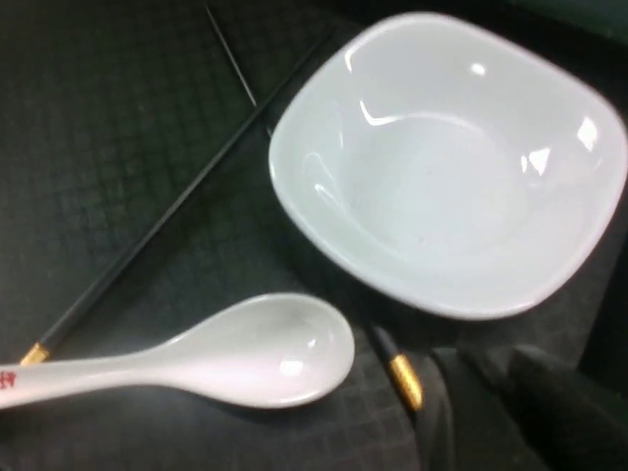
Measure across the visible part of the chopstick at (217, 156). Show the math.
Physical span ≈ 21.2 cm
Endpoints: (28, 364), (332, 31)
Span in the image = √((332 − 28)² + (364 − 31)²) = 451 px
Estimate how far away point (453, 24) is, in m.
0.281
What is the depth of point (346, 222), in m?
0.264
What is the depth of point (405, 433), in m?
0.238
